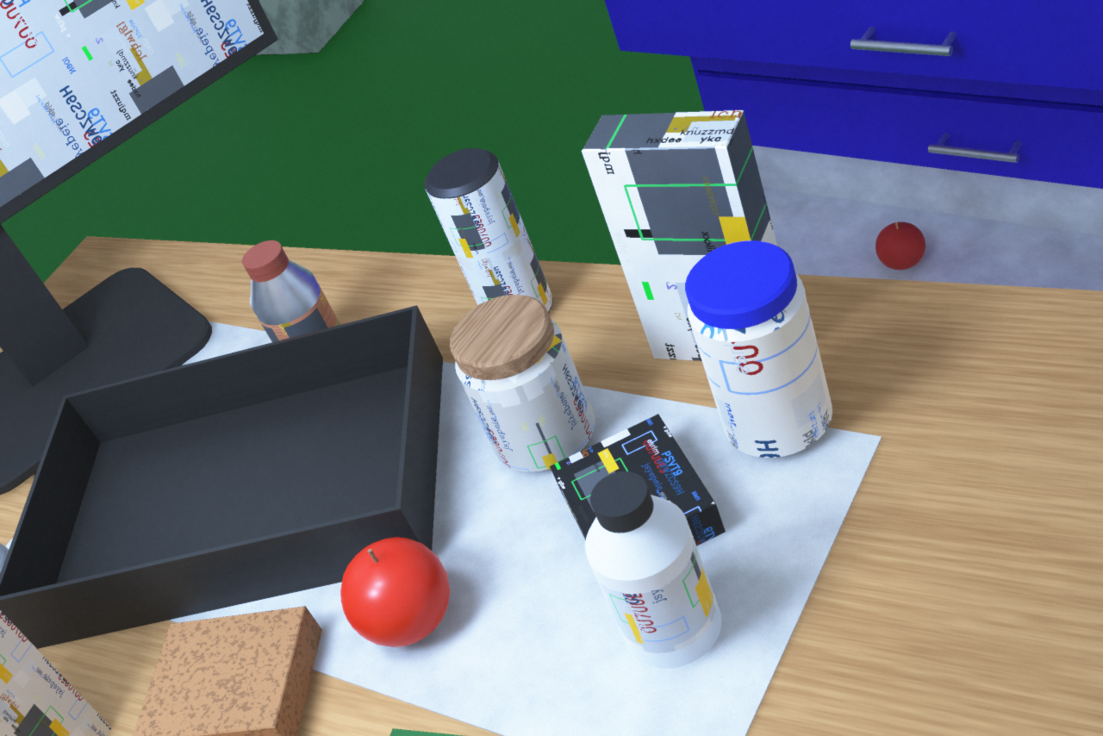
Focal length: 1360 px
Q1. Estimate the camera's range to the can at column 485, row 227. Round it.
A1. 93 centimetres

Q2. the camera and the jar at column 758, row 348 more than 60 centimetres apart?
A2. yes

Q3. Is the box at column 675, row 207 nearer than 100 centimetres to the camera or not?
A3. yes

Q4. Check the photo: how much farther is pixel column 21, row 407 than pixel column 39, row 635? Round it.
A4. 20 centimetres

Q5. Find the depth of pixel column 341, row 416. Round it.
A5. 98 centimetres

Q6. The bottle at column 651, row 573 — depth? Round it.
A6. 69 centimetres

